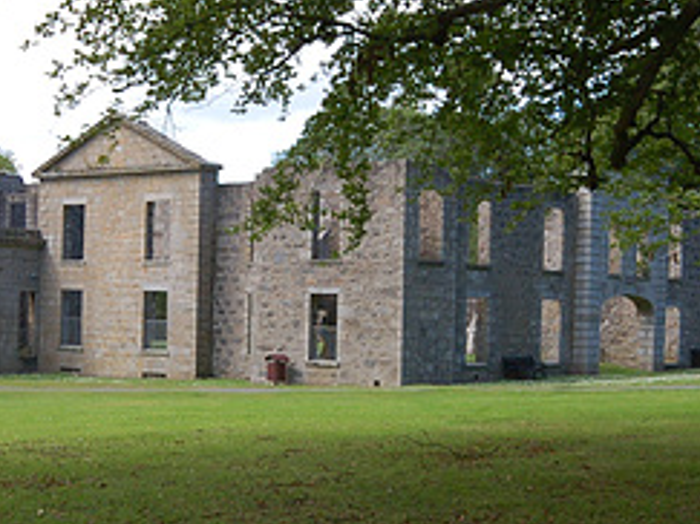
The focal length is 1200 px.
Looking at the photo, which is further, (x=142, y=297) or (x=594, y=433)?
(x=142, y=297)

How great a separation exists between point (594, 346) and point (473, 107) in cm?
3150

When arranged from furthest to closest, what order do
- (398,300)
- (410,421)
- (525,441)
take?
1. (398,300)
2. (410,421)
3. (525,441)

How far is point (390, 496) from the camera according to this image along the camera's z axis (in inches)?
424

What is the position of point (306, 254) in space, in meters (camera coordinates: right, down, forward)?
(-1.41, -0.21, 38.38)

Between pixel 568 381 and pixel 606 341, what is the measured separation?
12.2 metres

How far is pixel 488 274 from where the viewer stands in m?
39.2

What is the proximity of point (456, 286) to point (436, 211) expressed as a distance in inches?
96.7

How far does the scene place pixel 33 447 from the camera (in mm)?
14143

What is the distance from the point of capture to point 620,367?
153 feet

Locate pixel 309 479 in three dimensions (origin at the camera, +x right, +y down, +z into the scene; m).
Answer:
(-0.40, 2.14, 11.70)

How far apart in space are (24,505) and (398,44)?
16.7 feet

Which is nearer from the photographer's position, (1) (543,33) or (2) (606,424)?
(1) (543,33)

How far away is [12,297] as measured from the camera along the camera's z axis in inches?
1685

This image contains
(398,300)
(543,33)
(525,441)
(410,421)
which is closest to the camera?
(543,33)

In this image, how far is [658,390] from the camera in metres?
28.2

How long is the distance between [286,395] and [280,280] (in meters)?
10.9

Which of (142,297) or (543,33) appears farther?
(142,297)

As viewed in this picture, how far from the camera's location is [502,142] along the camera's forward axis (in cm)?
1244

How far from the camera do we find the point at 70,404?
24.7 metres

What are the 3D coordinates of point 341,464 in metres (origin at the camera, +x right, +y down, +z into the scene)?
(-0.10, 2.20, 12.90)

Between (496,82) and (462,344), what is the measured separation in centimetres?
2651

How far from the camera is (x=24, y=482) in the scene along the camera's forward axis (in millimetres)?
10966
